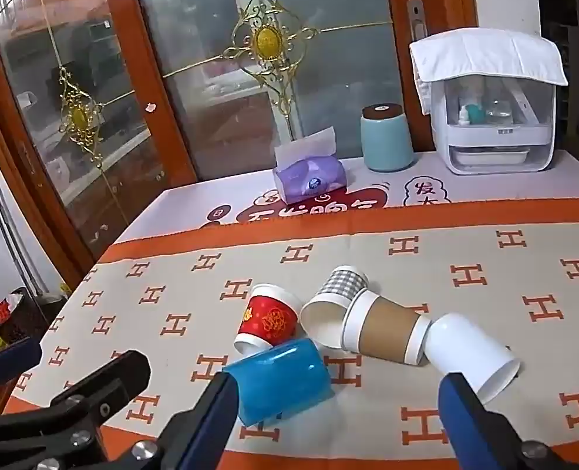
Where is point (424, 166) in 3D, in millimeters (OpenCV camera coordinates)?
(286, -154, 727)

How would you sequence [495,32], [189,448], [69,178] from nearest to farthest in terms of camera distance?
1. [189,448]
2. [495,32]
3. [69,178]

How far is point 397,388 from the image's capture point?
13.00 inches

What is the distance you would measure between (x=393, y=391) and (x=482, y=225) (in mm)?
325

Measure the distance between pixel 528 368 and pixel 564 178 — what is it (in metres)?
0.49

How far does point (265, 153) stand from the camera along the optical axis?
946 millimetres

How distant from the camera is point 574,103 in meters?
2.24

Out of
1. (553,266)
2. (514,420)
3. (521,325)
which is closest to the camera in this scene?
(514,420)

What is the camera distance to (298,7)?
2.317 ft

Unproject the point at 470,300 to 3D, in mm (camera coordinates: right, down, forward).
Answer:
(223, 77, 398)

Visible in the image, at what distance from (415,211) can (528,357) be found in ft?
1.10

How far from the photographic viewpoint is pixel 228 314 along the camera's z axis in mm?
496

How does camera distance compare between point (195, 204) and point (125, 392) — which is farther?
point (195, 204)

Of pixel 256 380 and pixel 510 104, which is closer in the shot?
pixel 256 380

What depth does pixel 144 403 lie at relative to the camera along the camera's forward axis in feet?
1.31

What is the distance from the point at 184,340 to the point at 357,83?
0.67m

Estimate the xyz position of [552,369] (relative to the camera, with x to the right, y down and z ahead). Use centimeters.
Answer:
(27.4, 13.5, 28.2)

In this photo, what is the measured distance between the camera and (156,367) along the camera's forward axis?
445 millimetres

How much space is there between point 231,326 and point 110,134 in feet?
2.89

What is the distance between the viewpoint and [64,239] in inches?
50.85

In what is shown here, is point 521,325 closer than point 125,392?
No

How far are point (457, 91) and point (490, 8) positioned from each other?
0.26m

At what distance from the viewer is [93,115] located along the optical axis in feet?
3.24
